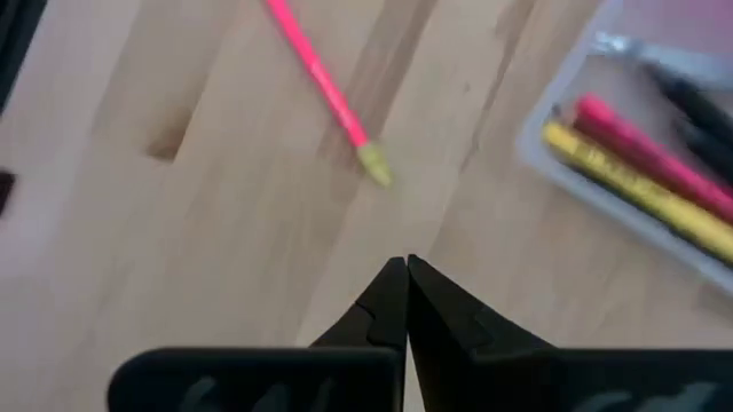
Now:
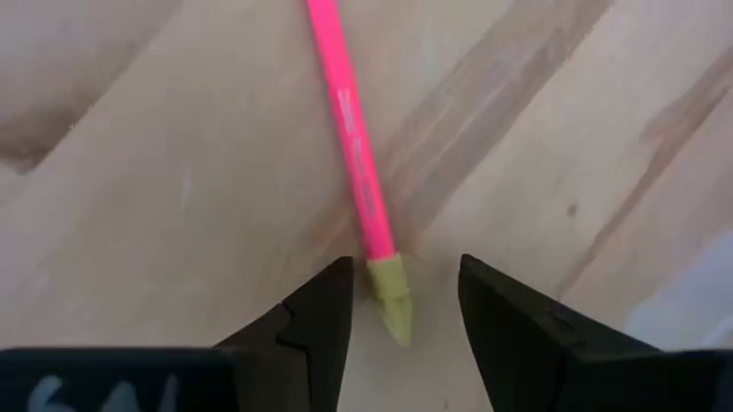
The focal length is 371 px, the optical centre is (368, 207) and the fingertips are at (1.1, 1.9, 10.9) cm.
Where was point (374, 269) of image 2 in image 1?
[359, 154]
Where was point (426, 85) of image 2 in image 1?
[358, 49]
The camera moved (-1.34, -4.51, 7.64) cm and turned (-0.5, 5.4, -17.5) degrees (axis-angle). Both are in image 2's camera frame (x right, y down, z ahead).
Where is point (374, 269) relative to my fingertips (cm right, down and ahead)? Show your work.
Same point in image 1: (359, 154)
Lens distortion: small
With the camera's turn undone = (359, 154) rotated by (0.5, -5.4, 17.5) degrees = (341, 145)
Shift in y = 145 − 269 = -124 px
Pixels from centre = 145 − 207 = -62 px
Depth = (focal length × move down − pixels from centre × move ahead) / shift = (371 × (-4.51) − (-62) × 7.64) / (-124) = (-1673.21 − (-473.68)) / (-124) = -1199.53 / (-124) = 9.7 cm
Right of the camera = (x − centre x) × depth / focal length = (374 − 368) × 9.7 / 371 = 0.2 cm
Down from the camera = (y − centre y) × depth / focal length = (269 − 207) × 9.7 / 371 = 1.6 cm
From the fingertips = (right, down, depth) − fingertips = (0.2, 1.6, 9.7) − (1.1, 1.9, 10.9) = (-0.9, -0.3, -1.2) cm
If I closed now, would that point be between the fingertips? yes
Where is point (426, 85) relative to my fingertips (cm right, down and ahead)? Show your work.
Same point in image 1: (358, 49)
Lens distortion: small
With the camera's turn undone = (358, 49) rotated by (0.5, -5.4, 17.5) degrees = (372, 44)
Shift in x = 372 − 426 = -54 px
Pixels from centre = 372 − 368 = 4 px
Depth = (focal length × move right − pixels from centre × move ahead) / shift = (371 × (-1.34) − 4 × 7.64) / (-54) = (-497.14 − 30.56) / (-54) = -527.7 / (-54) = 9.8 cm
Right of the camera = (x − centre x) × depth / focal length = (426 − 368) × 9.8 / 371 = 1.5 cm
Down from the camera = (y − centre y) × depth / focal length = (85 − 207) × 9.8 / 371 = -3.2 cm
From the fingertips = (right, down, depth) − fingertips = (1.5, -3.2, 9.8) − (1.1, 1.9, 10.9) = (0.4, -5.1, -1.1) cm
If I closed now, would that point be between the fingertips? no
